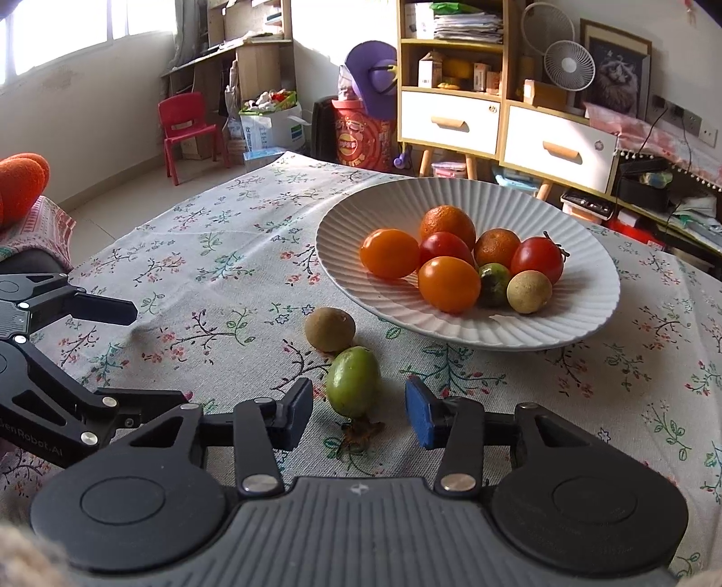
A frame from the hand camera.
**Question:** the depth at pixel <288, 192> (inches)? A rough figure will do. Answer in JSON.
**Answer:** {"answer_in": 15}

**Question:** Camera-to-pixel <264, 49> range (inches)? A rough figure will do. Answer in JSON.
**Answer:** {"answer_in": 51}

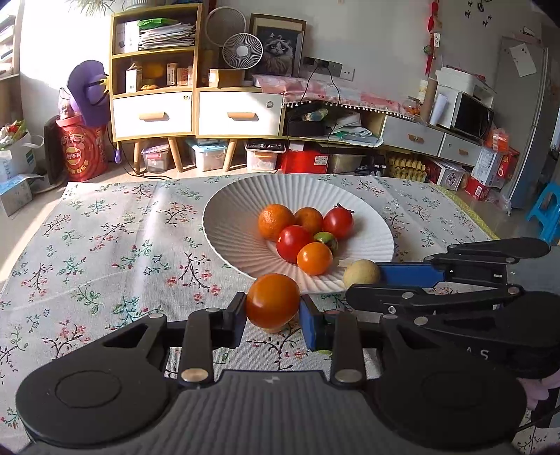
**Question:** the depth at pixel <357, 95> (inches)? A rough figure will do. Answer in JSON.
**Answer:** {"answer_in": 42}

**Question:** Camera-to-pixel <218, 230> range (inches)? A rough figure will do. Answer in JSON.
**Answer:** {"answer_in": 10}

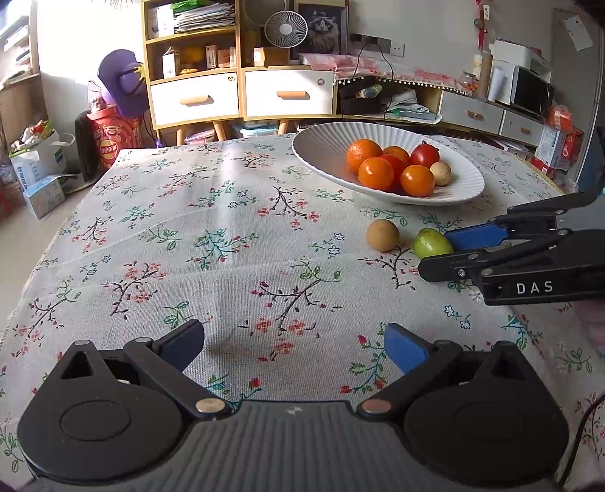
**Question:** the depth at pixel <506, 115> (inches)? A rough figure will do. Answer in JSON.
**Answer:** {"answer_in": 42}

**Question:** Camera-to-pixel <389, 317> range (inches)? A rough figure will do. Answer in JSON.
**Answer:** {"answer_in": 6}

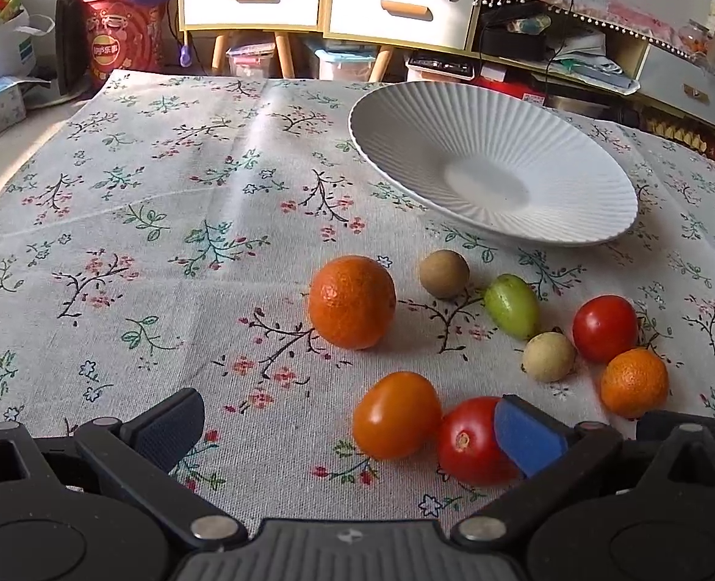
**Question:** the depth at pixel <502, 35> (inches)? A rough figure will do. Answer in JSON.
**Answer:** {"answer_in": 39}

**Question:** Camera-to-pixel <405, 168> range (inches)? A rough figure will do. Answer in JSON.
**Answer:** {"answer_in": 11}

